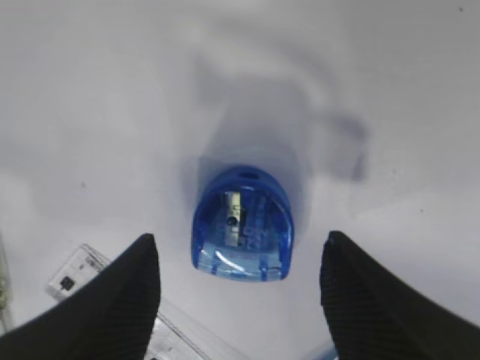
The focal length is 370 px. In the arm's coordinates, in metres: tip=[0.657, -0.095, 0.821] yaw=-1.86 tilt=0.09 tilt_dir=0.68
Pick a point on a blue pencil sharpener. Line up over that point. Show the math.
Blue pencil sharpener: at (242, 225)
Spot straight below the gripper: (239, 227)
Gap right in the image ~ 0.002 m
Gap up in the image ~ 0.001 m
Image right, in the arm's axes = (cos(yaw), sin(yaw)) = (cos(-1.86), sin(-1.86)) = (-0.285, -0.958)
Image up, in the arm's axes = (-sin(yaw), cos(yaw)) = (0.958, -0.285)
Move = gap right * image right + gap up * image up = 0.002 * (-0.285, -0.958) + 0.001 * (0.958, -0.285) = (0.000, -0.002) m
New position = tip + move = (0.657, -0.095) + (0.000, -0.002) = (0.657, -0.097) m
Distance to move = sqrt(0.000**2 + (-0.002)**2) = 0.002 m
Lined up before the move (within 0.02 m)? 0.002 < 0.02, so yes
